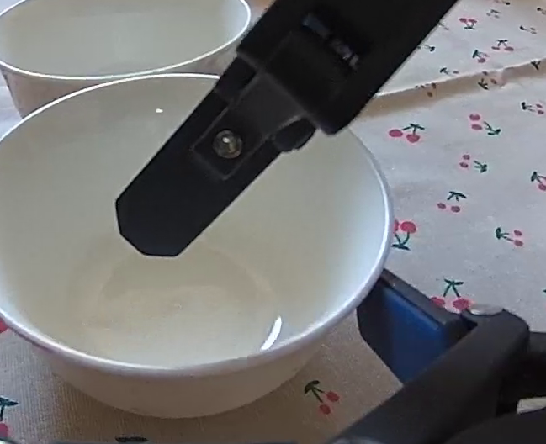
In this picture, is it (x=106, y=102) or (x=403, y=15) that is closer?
(x=403, y=15)

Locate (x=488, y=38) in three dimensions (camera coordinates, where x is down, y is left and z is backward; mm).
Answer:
(-112, -141, -375)

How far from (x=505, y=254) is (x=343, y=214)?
9.8cm

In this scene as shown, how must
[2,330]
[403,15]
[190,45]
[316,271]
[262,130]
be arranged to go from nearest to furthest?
[403,15] → [262,130] → [316,271] → [2,330] → [190,45]

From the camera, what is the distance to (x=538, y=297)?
8.41 inches

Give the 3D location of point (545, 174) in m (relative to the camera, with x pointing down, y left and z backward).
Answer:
(-0.018, -0.126, -0.269)

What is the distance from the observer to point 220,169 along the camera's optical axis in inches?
4.41

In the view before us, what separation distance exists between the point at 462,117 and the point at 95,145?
0.192 metres

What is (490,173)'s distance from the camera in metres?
0.269

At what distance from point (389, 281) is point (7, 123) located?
22.0cm

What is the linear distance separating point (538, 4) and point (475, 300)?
0.314 meters

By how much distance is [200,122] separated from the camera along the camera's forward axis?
110 mm

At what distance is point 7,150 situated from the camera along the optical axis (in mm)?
159

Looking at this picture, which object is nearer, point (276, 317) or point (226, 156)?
point (226, 156)

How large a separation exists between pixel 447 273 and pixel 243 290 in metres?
0.081

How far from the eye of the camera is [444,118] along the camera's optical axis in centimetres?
29.8

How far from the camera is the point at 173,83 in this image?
18.7 cm

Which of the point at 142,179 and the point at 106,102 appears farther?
the point at 106,102

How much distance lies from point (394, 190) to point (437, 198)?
0.059 ft

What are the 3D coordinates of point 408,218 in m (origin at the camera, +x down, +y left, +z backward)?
(-0.001, -0.054, -0.246)

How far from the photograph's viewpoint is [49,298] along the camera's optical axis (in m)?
0.161

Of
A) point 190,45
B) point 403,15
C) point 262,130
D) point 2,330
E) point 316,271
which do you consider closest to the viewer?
point 403,15

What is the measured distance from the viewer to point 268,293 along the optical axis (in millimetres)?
185
